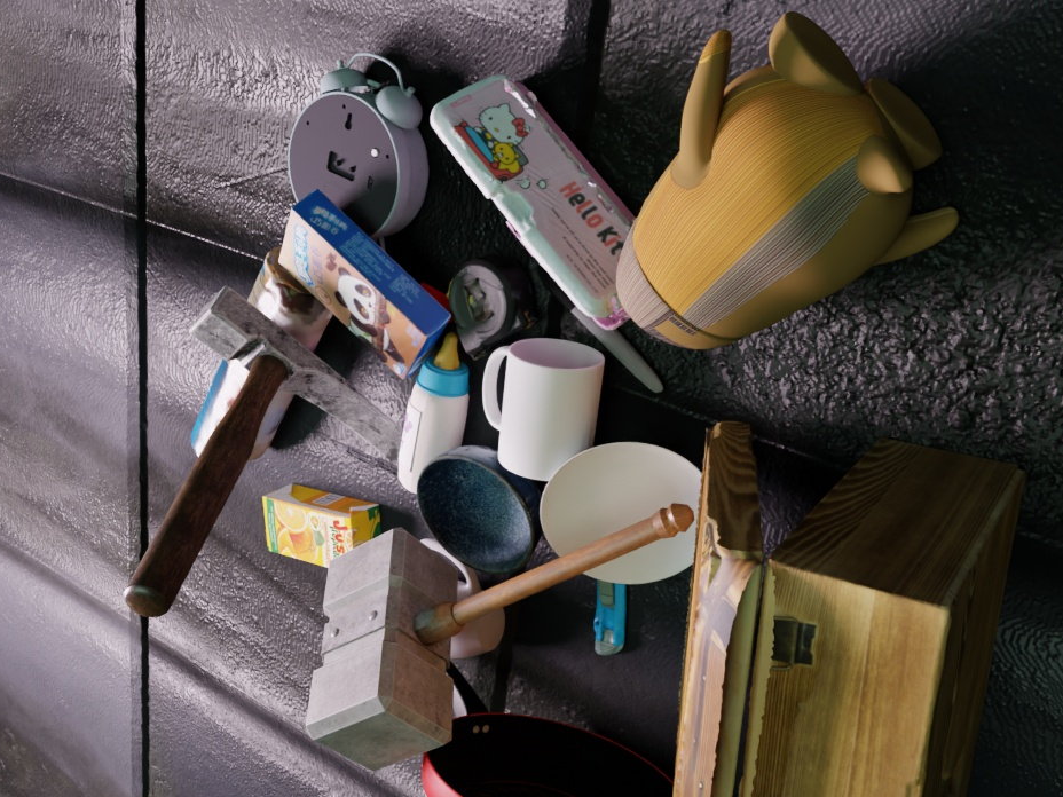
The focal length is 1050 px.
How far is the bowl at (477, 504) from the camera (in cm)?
87.1
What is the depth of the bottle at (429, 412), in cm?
89.1
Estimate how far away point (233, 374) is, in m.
0.941
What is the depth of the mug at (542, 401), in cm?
82.4
